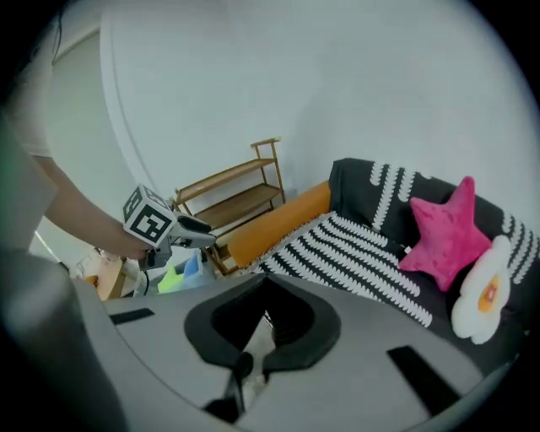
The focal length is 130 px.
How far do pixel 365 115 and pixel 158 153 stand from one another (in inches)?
47.99

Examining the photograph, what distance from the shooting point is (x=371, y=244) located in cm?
46.6

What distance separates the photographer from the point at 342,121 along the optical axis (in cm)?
48.9

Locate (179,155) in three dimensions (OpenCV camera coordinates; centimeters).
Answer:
(-64.2, -42.0, 75.0)

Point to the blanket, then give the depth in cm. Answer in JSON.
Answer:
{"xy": [354, 250], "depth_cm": 46.5}

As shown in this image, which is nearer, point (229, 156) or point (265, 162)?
point (265, 162)

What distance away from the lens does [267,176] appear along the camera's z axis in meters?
1.121

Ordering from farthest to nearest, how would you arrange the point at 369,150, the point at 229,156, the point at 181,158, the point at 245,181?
the point at 245,181, the point at 229,156, the point at 181,158, the point at 369,150

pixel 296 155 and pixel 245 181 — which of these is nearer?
pixel 296 155

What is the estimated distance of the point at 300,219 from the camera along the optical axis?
0.557 meters

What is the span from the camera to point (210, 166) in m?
0.899

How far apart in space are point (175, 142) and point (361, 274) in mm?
1264

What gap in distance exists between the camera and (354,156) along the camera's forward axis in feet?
1.769

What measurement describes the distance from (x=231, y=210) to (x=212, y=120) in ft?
2.262

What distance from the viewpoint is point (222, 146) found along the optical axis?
2.896 ft

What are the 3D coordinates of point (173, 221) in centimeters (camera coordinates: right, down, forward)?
(-16.2, 1.2, 18.6)

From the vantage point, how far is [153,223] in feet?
0.530

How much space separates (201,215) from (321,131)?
976mm
